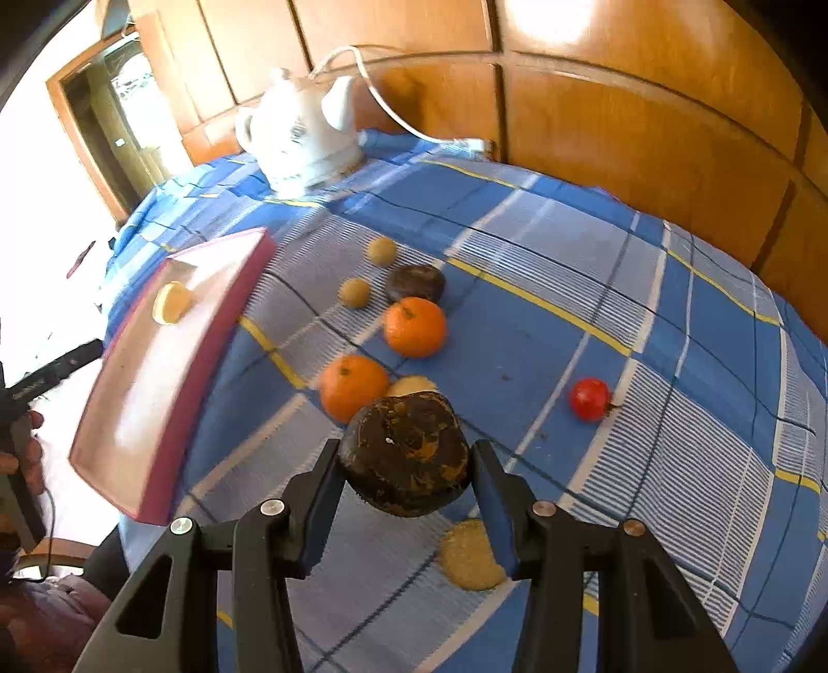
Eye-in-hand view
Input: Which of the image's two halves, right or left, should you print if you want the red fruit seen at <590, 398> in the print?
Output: right
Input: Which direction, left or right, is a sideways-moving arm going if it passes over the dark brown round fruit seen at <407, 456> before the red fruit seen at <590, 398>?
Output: right
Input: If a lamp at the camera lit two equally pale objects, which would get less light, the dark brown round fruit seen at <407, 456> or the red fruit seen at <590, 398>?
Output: the red fruit
